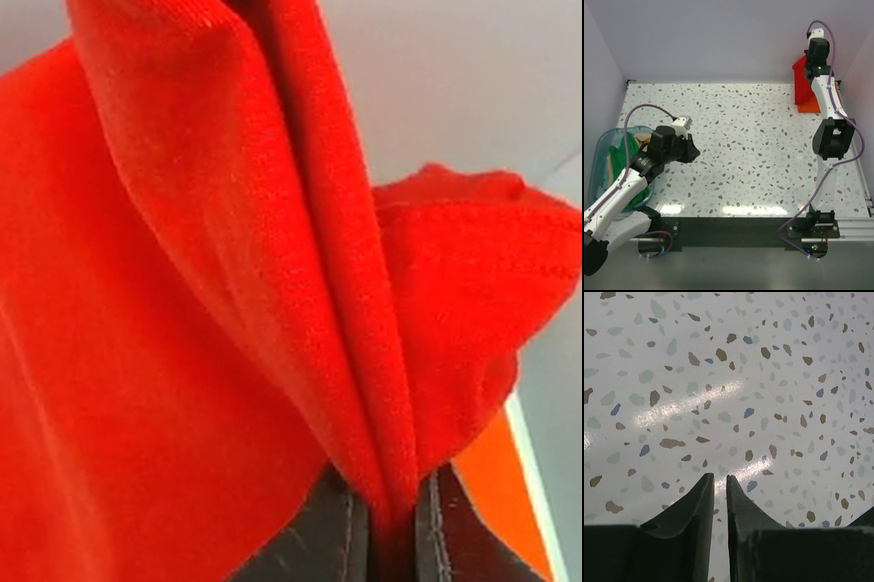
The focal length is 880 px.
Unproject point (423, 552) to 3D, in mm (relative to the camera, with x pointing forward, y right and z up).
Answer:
(94, 15, -29)

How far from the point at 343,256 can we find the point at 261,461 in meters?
0.049

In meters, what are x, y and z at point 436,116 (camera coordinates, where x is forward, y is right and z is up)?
(0.347, 0.058, 0.068)

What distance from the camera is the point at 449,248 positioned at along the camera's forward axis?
0.457 ft

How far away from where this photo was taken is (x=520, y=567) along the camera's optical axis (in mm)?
90

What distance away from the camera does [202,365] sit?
6.64 inches

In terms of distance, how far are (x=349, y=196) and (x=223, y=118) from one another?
2.6 centimetres

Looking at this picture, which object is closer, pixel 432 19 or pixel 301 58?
pixel 301 58

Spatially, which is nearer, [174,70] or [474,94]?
[174,70]

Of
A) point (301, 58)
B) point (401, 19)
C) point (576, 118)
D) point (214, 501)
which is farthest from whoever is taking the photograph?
point (576, 118)

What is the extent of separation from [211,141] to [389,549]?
0.240 feet

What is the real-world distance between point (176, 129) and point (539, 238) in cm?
6.2

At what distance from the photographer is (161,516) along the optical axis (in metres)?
0.175

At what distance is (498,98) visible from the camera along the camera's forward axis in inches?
13.49

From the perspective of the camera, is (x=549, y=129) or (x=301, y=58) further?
(x=549, y=129)

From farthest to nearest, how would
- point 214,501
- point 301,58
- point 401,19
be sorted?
point 401,19
point 214,501
point 301,58

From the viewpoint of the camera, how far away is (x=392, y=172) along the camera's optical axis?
1.295 feet

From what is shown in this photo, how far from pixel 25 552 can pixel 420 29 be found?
0.651 ft

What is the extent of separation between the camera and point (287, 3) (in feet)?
0.440

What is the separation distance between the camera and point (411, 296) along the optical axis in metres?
0.140

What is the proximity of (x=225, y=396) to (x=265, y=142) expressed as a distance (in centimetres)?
5.2

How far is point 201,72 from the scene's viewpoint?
142mm

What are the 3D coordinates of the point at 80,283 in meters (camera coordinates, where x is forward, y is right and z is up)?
(0.190, -0.043, 0.001)
